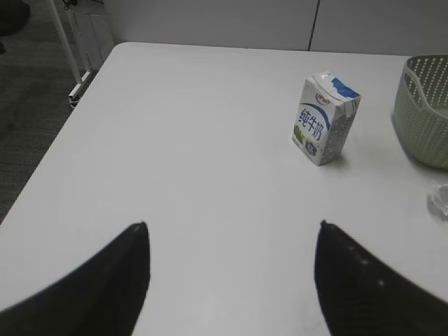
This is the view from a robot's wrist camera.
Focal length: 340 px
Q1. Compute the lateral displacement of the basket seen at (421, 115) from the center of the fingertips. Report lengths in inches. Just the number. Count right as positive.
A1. +10

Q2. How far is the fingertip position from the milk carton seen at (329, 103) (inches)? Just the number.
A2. 13

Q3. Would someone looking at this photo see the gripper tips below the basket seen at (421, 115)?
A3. yes

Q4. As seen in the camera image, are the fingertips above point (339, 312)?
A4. yes

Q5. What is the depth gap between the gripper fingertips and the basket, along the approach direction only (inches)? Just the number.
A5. 13

